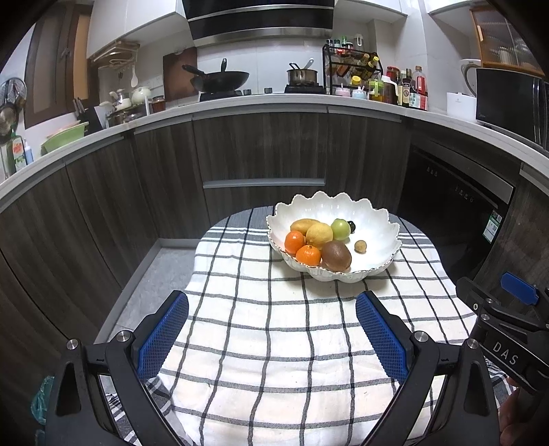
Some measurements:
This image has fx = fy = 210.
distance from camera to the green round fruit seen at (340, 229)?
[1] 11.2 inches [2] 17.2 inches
2
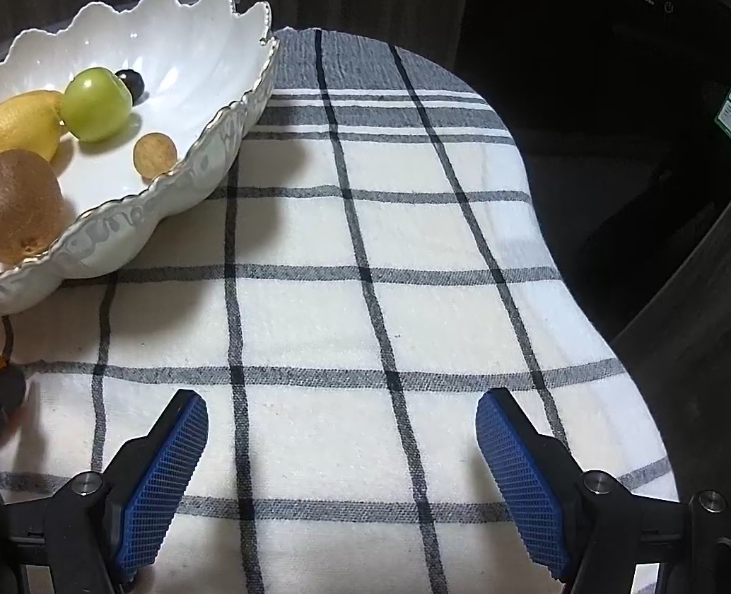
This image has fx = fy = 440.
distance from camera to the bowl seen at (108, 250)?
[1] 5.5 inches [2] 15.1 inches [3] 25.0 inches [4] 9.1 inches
1
